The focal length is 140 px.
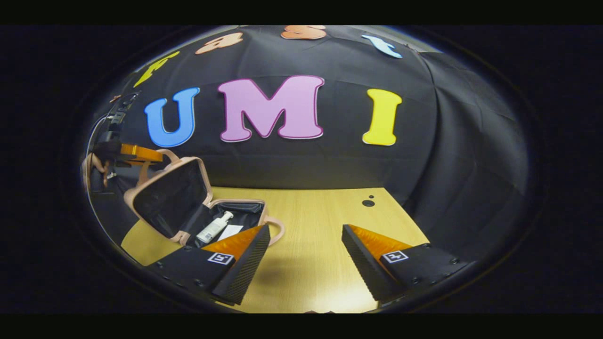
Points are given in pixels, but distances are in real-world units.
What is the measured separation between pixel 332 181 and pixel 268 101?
446 mm

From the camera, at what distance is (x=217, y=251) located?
0.079m

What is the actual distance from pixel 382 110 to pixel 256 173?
0.588 m

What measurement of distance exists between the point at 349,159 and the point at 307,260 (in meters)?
0.438

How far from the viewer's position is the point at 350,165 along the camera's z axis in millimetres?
561

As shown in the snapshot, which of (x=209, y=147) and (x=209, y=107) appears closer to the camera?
(x=209, y=107)

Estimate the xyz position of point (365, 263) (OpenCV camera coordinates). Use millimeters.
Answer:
(45, 67, 76)

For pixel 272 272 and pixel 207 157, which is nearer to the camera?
pixel 272 272

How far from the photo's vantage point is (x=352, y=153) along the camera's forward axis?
0.524m

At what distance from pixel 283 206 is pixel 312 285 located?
36.6 centimetres

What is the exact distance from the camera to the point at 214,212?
452 mm

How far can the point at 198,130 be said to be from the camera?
1.379ft

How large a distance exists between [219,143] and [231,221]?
33.8cm

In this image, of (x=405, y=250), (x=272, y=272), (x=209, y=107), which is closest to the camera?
(x=405, y=250)

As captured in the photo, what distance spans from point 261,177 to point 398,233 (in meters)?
0.607

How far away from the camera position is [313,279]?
266 mm

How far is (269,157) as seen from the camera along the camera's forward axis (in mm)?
530

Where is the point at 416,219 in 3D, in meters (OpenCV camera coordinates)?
(0.732, 0.280, 0.630)

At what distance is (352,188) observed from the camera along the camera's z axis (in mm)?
647

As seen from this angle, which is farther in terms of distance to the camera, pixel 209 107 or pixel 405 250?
pixel 209 107

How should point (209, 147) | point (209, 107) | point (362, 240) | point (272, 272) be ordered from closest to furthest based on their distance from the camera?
point (362, 240) → point (272, 272) → point (209, 107) → point (209, 147)

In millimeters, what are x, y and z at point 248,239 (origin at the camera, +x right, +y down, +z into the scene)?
(-48, 59, 109)

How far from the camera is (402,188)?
0.655 meters
